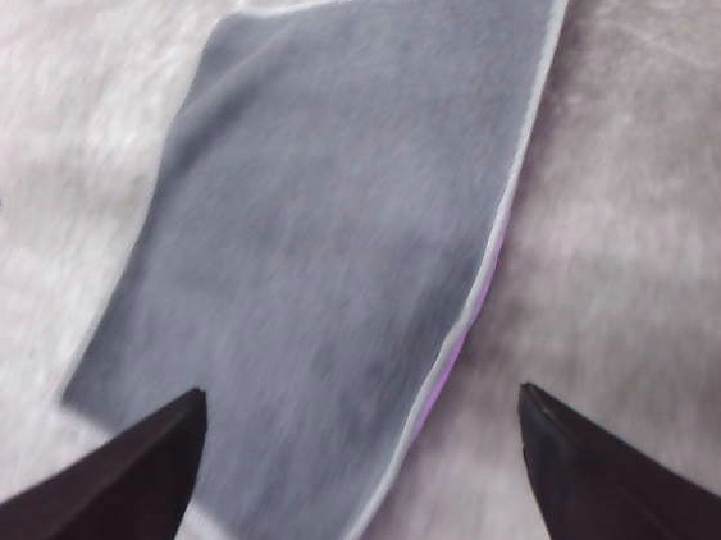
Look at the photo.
- closer to camera: the spot at pixel (164, 511) or the spot at pixel (215, 364)?
= spot at pixel (164, 511)
- What is the distance between the spot at pixel (215, 364) and the spot at pixel (273, 328), measured point to point? Give it in cm. Leave out the unit.
= 3.7
- The spot at pixel (30, 397) is how far from the camera? Give it in cm. Leave out the unit.
= 37.1
- Work out which of the spot at pixel (192, 398) and the spot at pixel (273, 328) is closer to the camera.
= spot at pixel (192, 398)
- The spot at pixel (710, 56) and the spot at pixel (172, 343): which is further from the camera?
= spot at pixel (172, 343)
